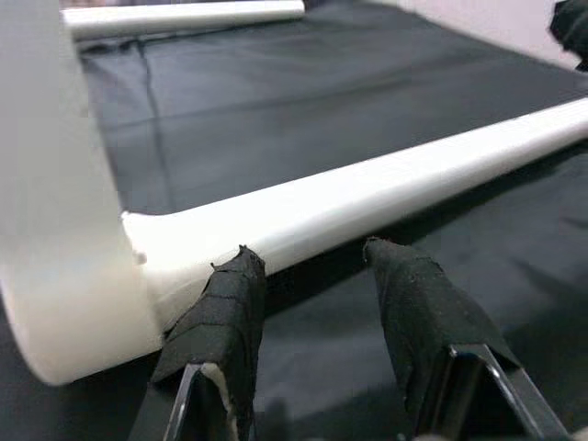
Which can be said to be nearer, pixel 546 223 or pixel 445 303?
pixel 445 303

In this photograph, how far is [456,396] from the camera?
6.4 cm

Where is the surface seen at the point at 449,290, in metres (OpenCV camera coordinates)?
(0.029, 0.014, 0.072)

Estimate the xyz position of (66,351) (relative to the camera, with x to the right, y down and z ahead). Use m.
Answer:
(-0.069, 0.039, 0.111)

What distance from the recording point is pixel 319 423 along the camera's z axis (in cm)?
13.5

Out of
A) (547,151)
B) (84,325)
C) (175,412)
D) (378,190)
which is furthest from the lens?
(547,151)

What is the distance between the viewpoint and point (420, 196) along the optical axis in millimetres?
204

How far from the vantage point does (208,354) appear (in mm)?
63

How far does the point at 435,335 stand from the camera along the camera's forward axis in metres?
0.06

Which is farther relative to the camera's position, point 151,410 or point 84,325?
point 84,325

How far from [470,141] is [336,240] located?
12.2 cm

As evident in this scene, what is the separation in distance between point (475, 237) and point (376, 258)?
6.04 inches

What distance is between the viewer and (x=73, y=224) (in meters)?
0.10

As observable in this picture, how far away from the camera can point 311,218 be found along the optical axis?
0.16m

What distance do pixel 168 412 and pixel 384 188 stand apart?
5.95 inches

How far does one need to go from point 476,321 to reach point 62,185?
3.97 inches

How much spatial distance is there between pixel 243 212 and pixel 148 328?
0.179 feet

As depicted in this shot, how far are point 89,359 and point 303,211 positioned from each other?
0.09 meters

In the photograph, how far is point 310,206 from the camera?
162 mm

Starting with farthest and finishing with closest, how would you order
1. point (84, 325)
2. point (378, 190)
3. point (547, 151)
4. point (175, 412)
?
1. point (547, 151)
2. point (378, 190)
3. point (84, 325)
4. point (175, 412)

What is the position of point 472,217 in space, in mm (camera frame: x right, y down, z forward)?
(111, -2, 235)

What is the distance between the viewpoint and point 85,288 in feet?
0.35

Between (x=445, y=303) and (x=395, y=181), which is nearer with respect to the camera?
(x=445, y=303)
